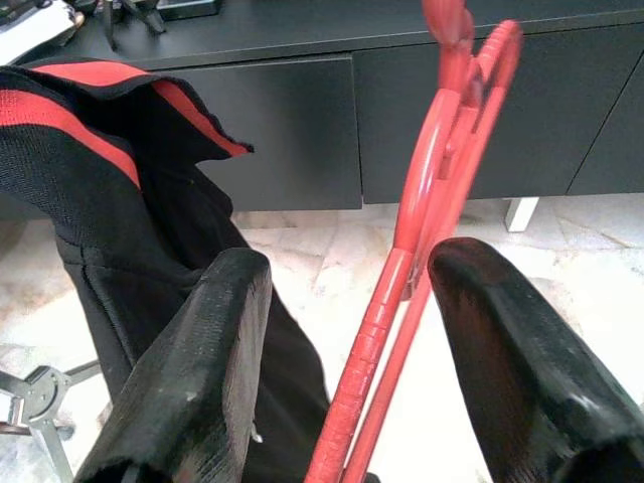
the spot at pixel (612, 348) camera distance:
783mm.
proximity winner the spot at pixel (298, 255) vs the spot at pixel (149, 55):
The spot at pixel (149, 55).
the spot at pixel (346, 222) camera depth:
1039mm.
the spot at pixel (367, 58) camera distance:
527mm.
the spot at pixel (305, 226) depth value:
1050mm.
